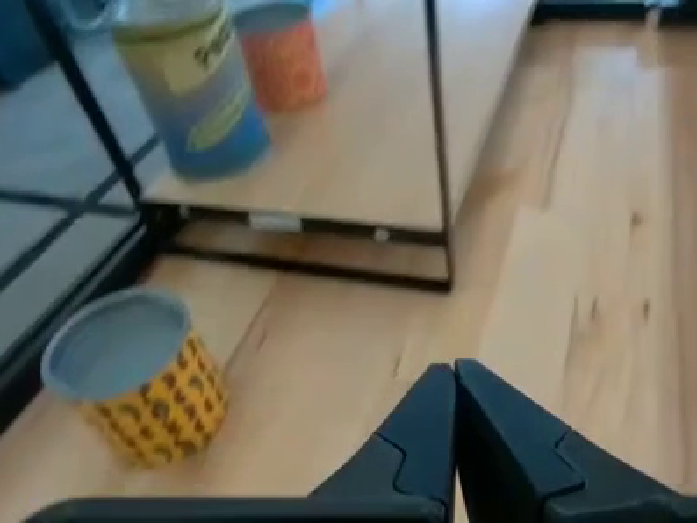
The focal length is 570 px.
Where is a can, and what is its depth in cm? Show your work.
Location: (171, 23)
Opposite edges: (143, 96), (242, 60)
Size in pixels = √((242 − 143)² + (96 − 60)²) = 105 px
Physical size ≈ 6.0 cm
Depth = focal length × physical size ÷ size in pixels = 570 × 6.0 ÷ 105 = 32.6 cm
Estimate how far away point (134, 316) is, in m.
0.270
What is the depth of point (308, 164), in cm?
36.1
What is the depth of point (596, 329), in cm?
30.3
